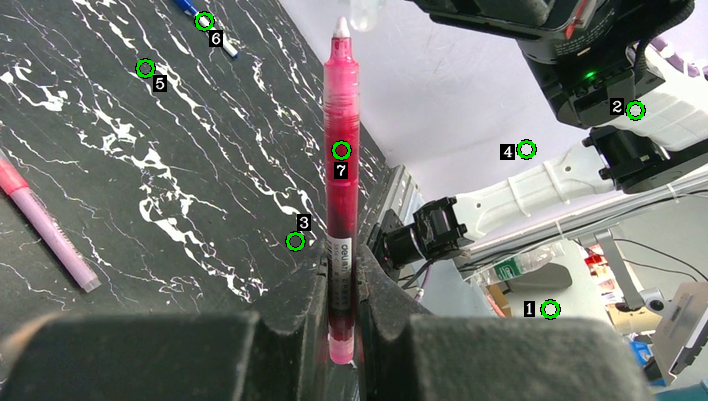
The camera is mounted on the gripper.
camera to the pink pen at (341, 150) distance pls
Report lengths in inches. 3.9 in
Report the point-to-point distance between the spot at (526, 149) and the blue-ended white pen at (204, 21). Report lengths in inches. 25.7 in
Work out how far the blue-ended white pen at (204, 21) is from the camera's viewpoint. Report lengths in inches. 18.6 in
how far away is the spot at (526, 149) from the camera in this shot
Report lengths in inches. 30.1 in
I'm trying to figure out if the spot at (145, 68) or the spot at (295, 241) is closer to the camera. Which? the spot at (145, 68)
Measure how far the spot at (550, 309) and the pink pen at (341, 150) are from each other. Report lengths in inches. 131.8 in
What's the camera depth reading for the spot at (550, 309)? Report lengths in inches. 113.6 in
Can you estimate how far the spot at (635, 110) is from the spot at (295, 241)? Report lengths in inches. 14.7 in
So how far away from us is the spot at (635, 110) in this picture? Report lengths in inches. 12.5 in
